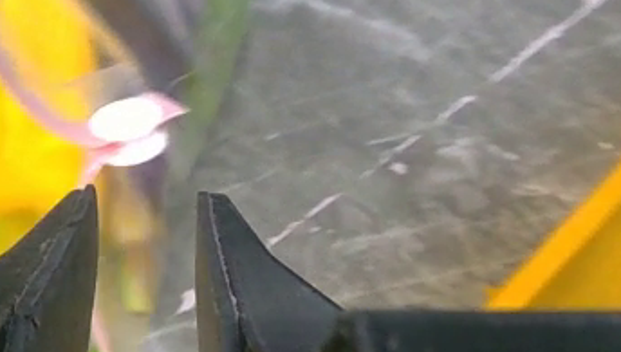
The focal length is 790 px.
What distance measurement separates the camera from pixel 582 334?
0.037m

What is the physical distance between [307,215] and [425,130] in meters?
0.086

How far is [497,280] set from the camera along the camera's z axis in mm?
472

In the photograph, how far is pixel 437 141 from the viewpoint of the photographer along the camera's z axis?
477 mm

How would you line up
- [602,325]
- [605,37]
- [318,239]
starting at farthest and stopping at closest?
[605,37] > [318,239] > [602,325]

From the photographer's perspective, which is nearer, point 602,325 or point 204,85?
point 602,325

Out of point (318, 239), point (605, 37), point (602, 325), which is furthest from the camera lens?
point (605, 37)

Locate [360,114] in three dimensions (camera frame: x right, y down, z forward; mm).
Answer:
(27, -37, 473)

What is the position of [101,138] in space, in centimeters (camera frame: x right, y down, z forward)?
(-5.0, -0.9, 18.1)

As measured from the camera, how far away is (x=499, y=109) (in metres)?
0.484

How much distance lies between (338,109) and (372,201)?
0.187 ft

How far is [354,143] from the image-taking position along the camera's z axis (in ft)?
1.544

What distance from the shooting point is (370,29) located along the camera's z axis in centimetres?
48.0

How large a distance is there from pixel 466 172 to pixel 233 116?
0.456ft

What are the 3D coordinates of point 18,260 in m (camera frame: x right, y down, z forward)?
(-0.039, 0.011, 0.100)

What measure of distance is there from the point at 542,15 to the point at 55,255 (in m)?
0.442

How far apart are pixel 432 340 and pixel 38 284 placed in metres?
0.069

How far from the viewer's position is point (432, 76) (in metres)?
0.482

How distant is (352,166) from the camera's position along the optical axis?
0.469 meters

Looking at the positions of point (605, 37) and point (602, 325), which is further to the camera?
point (605, 37)

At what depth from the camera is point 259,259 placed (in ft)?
0.345

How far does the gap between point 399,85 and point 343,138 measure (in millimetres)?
47
